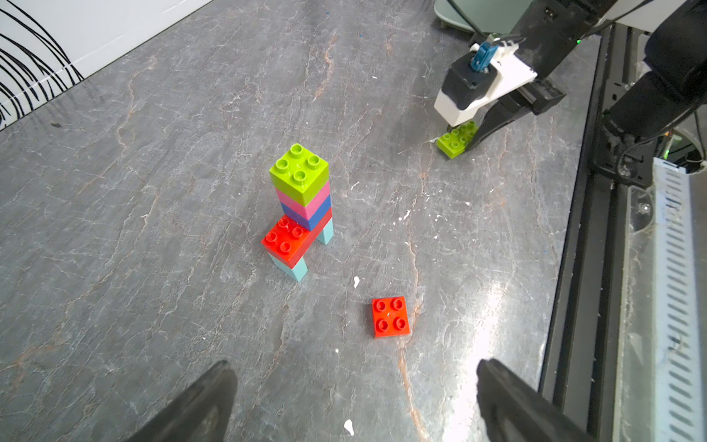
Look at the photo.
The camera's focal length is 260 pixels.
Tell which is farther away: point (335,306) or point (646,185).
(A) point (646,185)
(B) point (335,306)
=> (A)
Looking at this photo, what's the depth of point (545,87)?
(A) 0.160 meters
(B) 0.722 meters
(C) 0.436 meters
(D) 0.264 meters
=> (D)
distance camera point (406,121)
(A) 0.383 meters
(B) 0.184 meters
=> (A)
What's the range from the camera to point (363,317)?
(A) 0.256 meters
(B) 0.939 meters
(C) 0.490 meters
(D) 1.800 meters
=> (A)
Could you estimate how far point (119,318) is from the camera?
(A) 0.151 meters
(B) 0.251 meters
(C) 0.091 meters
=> (B)
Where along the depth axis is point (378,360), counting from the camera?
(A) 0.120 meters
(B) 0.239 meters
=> (B)
